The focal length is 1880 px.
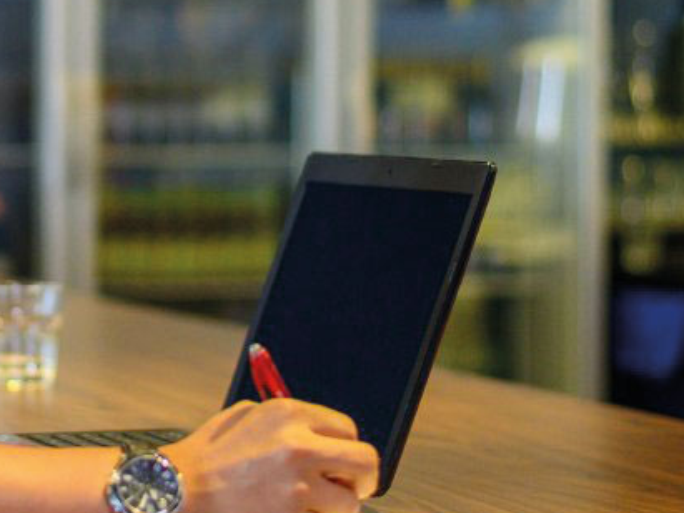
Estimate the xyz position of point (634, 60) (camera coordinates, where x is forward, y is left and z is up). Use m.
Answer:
(6.00, -0.91, 0.61)

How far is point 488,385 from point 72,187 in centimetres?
308

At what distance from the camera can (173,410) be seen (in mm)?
1981

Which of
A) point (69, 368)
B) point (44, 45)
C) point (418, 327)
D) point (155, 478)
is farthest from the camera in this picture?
point (44, 45)

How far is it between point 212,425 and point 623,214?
476cm

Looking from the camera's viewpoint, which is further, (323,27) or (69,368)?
(323,27)

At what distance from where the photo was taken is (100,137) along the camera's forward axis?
5505mm

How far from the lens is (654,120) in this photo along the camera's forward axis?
235 inches

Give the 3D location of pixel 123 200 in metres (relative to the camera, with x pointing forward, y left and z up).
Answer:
(5.64, 0.66, 0.17)

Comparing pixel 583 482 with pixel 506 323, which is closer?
pixel 583 482

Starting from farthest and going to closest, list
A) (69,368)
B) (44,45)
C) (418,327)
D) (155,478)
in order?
(44,45)
(69,368)
(418,327)
(155,478)

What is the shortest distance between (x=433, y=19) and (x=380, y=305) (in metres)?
4.39

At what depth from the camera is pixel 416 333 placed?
1456mm

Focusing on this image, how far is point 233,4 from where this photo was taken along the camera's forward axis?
572 cm

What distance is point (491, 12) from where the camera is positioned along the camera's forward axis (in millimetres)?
5925

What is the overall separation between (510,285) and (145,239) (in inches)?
46.2

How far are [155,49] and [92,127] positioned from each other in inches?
17.5

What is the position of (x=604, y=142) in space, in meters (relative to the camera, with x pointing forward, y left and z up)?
(5.76, -0.78, 0.34)

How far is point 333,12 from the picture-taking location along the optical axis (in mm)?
5541

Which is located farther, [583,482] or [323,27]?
[323,27]

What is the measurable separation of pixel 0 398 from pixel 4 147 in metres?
3.46

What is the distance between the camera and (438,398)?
7.14ft

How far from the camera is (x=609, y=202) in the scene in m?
5.90
